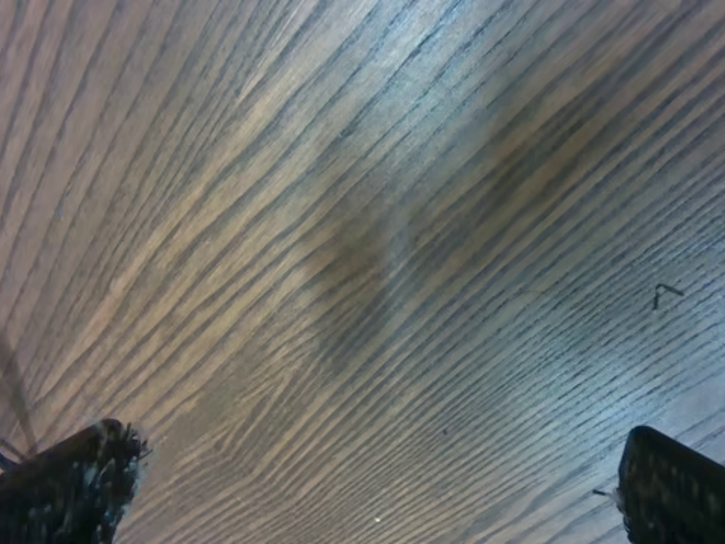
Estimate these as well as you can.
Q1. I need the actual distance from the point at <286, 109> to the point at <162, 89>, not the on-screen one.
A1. 4.3 centimetres.

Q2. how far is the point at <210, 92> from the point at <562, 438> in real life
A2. 16.3 centimetres.

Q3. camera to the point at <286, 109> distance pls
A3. 15.2 centimetres.

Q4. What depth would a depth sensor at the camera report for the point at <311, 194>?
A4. 15.9 centimetres.

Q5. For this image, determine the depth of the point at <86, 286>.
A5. 20.1 centimetres.

